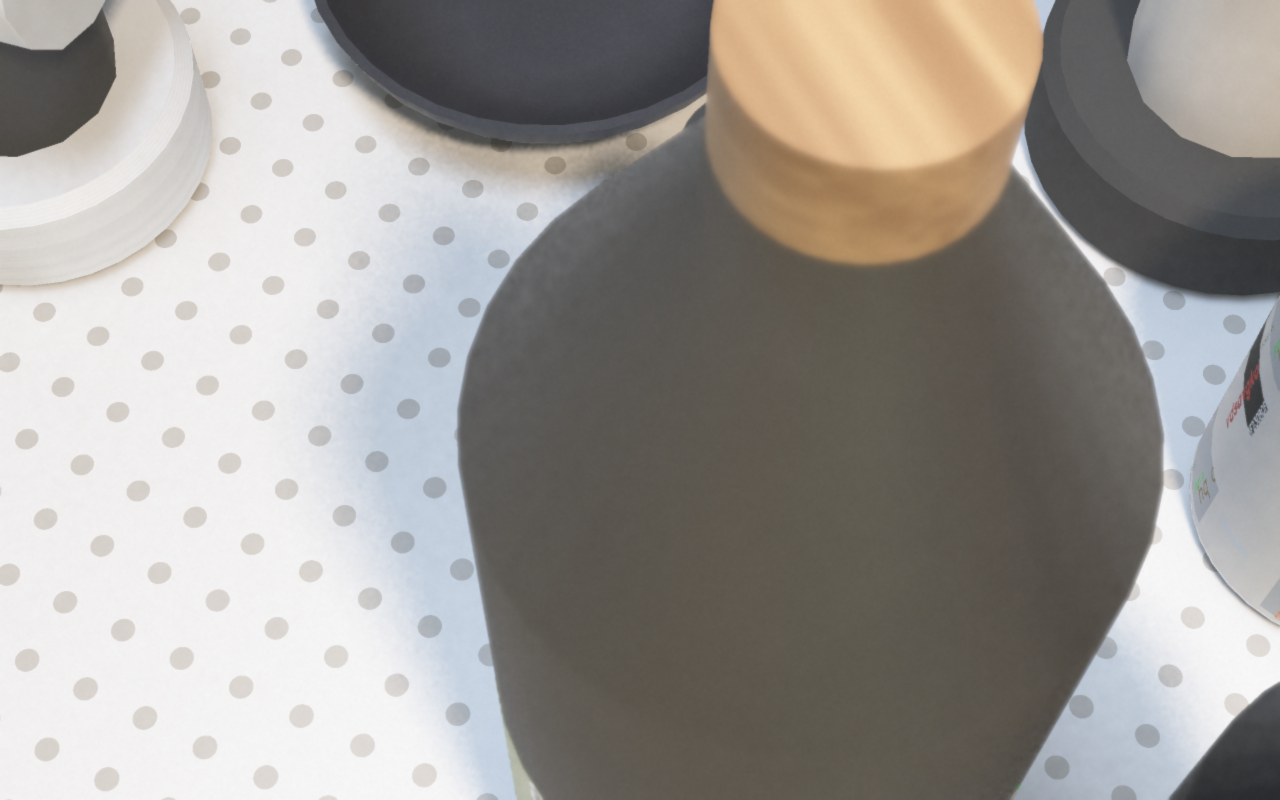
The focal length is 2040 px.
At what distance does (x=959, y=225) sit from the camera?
19.1cm

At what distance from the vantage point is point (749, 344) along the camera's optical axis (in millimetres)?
205

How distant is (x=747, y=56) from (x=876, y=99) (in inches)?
0.48

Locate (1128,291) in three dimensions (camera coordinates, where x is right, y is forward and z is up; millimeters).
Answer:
(127, 533, 28)

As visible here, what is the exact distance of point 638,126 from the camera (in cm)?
52.4

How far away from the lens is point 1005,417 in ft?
0.70

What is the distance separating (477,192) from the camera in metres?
0.55

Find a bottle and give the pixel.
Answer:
[809, 434]

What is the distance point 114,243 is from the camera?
1.719 ft

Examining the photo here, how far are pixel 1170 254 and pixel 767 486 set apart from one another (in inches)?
13.05

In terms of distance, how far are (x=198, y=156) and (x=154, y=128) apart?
0.082ft

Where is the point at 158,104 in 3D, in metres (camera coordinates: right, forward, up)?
(-0.122, 0.516, 0.075)

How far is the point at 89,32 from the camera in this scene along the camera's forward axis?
498 mm

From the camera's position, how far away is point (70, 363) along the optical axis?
0.52 m

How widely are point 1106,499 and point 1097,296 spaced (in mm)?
24

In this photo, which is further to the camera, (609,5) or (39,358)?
(609,5)

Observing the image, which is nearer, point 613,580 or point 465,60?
point 613,580
